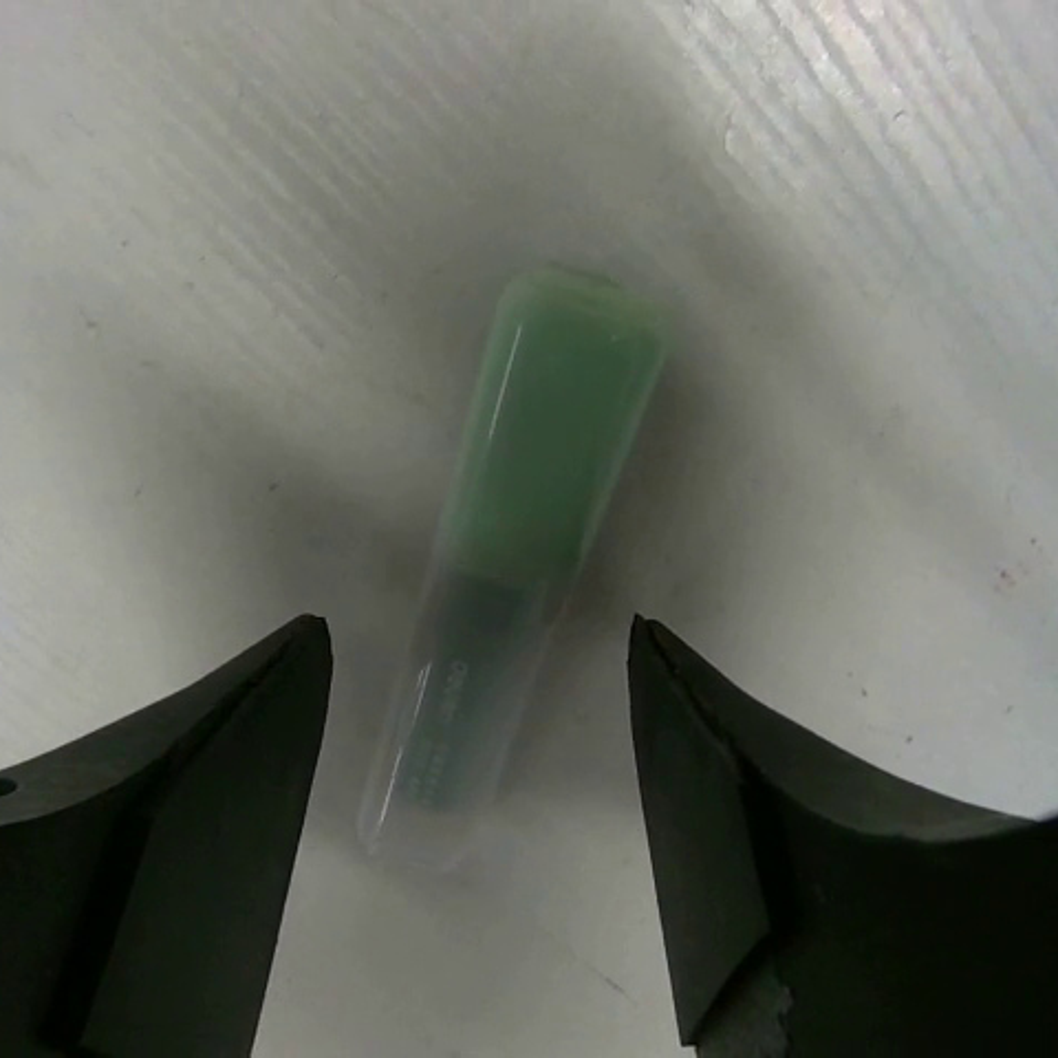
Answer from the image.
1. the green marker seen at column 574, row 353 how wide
2.3 centimetres
